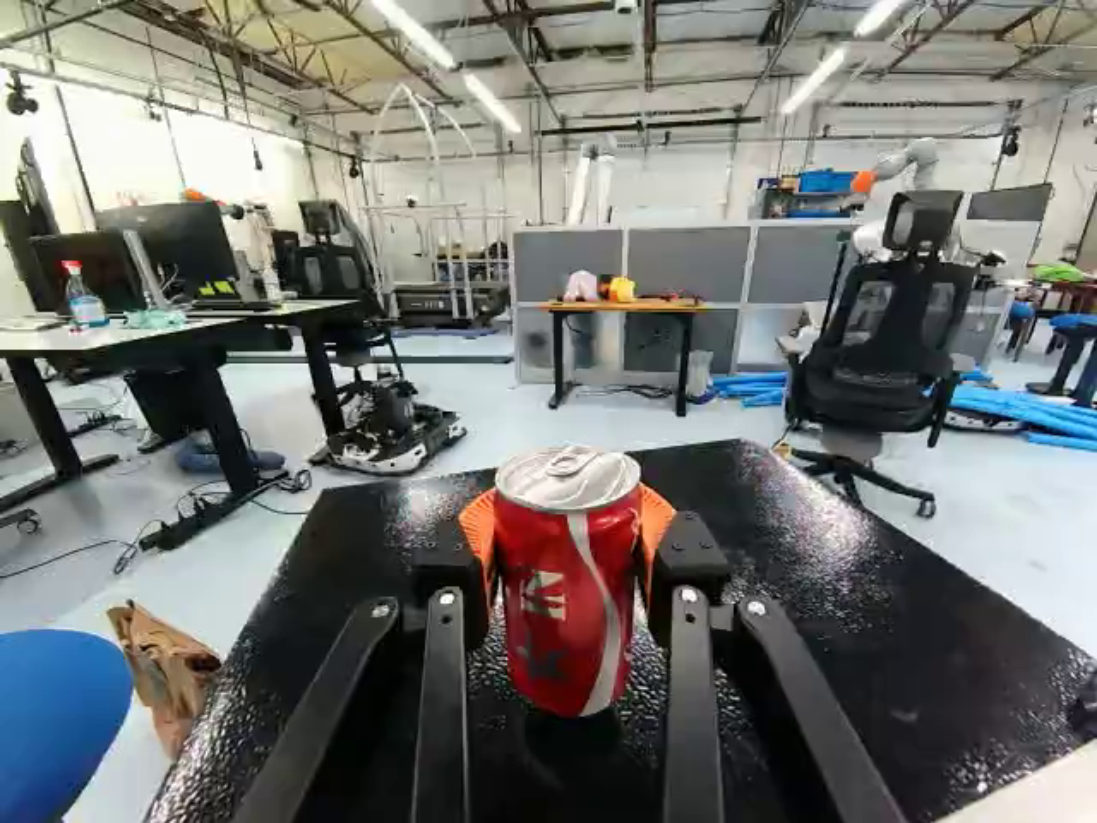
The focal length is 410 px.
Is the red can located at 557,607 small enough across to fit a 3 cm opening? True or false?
false

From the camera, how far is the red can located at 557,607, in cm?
approximately 15.3 cm

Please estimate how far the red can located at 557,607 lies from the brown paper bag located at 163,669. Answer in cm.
approximately 109.5 cm

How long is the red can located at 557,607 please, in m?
approximately 0.112 m

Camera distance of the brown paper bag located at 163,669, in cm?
approximately 78.7 cm

